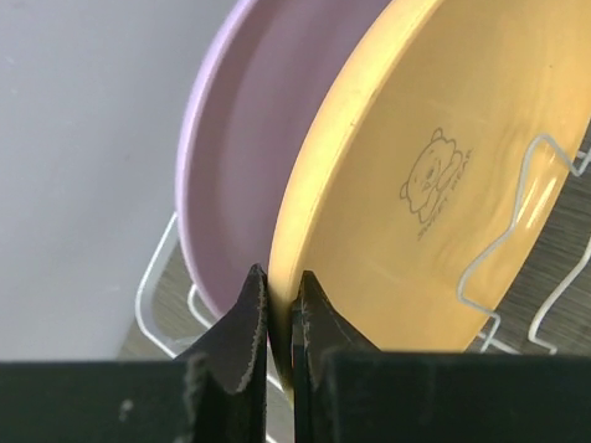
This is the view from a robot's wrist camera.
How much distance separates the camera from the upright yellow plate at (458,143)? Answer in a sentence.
The camera sees the upright yellow plate at (458,143) at a depth of 7 inches.
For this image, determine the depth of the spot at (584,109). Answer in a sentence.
From the lens, the spot at (584,109) is about 8 inches away.
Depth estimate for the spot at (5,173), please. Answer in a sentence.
The spot at (5,173) is at a depth of 13 inches.
